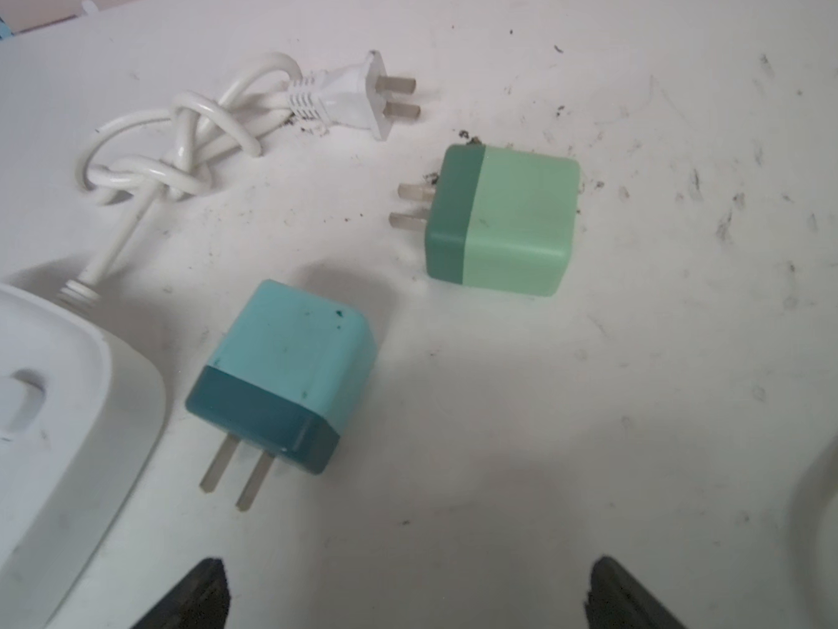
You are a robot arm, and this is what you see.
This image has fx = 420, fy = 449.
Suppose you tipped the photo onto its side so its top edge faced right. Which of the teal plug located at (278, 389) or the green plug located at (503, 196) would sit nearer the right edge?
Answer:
the green plug
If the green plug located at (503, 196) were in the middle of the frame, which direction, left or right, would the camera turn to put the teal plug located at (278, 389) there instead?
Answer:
left
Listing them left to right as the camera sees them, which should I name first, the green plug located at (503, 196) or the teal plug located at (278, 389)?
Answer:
the teal plug
